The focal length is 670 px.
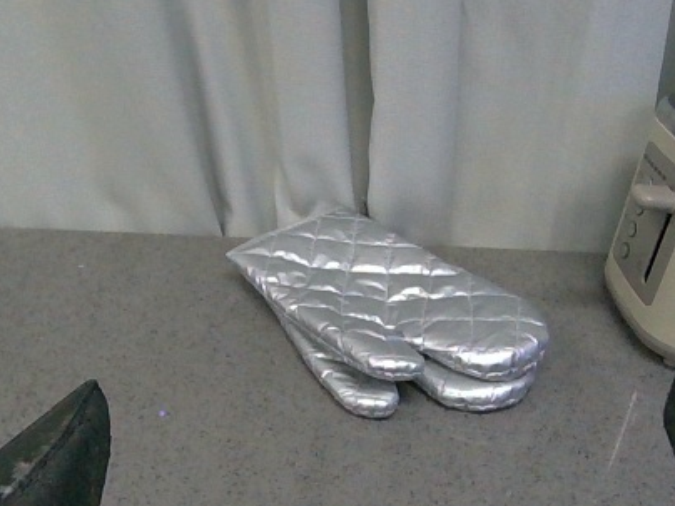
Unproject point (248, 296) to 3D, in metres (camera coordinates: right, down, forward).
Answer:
(-0.084, 0.041, 0.621)

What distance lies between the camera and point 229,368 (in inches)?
20.91

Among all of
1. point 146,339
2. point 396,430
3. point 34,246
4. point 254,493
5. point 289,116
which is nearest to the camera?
point 254,493

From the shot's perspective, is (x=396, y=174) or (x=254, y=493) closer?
(x=254, y=493)

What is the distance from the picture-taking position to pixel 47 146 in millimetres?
659

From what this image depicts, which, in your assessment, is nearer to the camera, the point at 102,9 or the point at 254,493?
the point at 254,493

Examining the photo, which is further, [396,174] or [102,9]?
[396,174]

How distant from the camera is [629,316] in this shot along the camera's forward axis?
575 mm

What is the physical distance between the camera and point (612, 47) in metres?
0.59

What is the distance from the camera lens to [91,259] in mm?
664

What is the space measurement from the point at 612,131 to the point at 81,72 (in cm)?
50.0

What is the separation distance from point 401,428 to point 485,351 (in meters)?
0.08

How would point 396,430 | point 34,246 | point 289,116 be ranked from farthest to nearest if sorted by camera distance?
point 34,246, point 289,116, point 396,430

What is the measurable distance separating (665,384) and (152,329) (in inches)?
16.70

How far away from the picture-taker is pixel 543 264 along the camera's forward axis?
69.3cm

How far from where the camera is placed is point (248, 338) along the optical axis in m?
0.56

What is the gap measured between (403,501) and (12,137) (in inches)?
20.18

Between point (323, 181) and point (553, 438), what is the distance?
32.5 centimetres

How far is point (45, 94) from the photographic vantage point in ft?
2.07

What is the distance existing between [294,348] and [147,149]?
0.26 m

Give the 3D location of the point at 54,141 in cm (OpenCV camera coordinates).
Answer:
(-28.2, -11.1, 65.6)

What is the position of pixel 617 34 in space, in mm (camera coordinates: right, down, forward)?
(242, -189, 587)

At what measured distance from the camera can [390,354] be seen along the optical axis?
0.47 m
